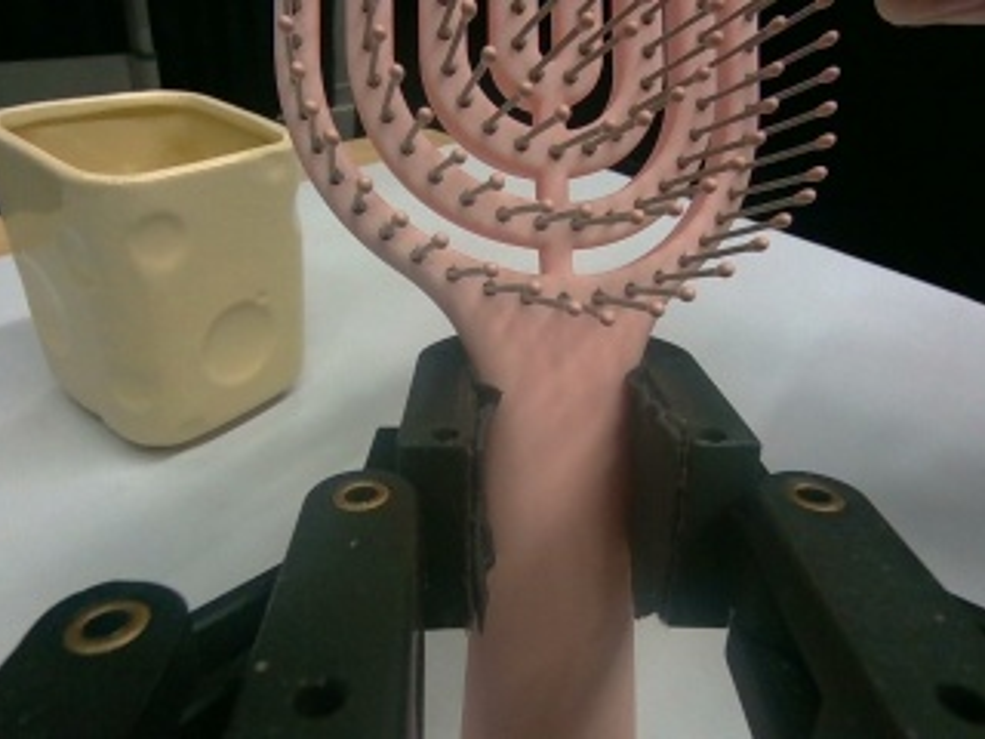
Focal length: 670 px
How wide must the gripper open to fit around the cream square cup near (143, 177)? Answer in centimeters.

10.1

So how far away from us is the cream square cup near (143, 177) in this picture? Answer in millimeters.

195

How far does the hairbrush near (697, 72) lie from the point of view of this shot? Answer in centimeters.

8.4

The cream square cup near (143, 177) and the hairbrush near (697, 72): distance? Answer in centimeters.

17.0

